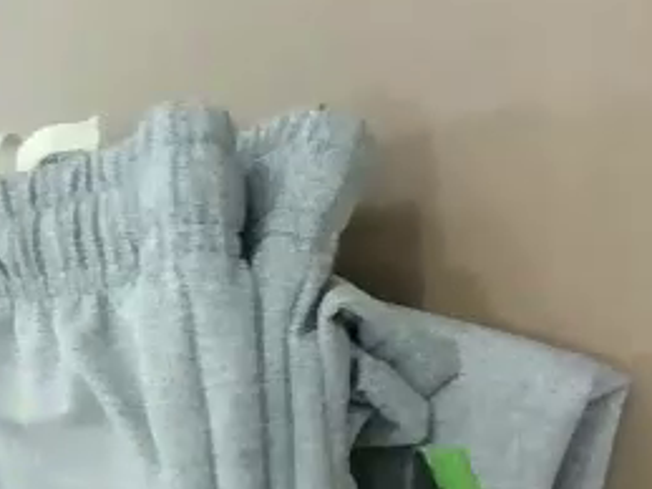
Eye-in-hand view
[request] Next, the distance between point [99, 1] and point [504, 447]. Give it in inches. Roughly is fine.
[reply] 10 in
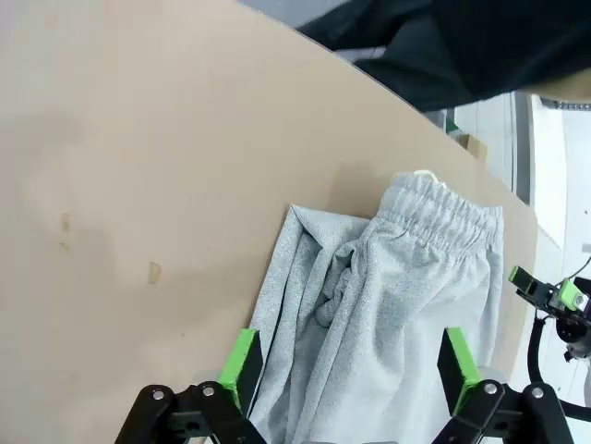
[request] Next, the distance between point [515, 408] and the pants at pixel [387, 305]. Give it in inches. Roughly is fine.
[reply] 6 in
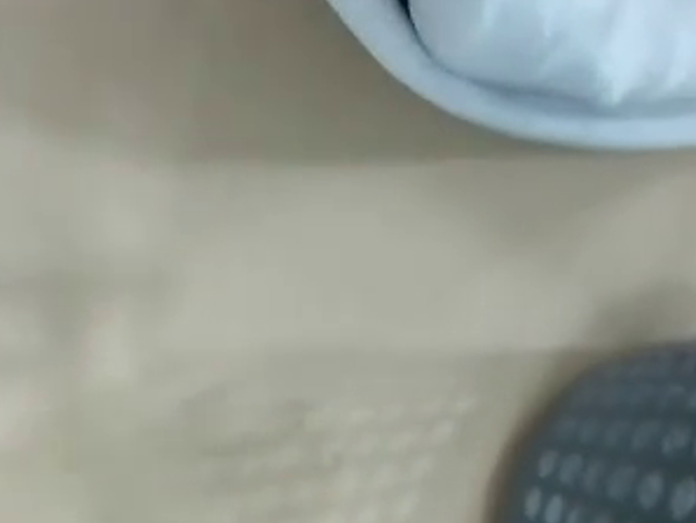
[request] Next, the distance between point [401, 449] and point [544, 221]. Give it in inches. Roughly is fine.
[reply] 6 in
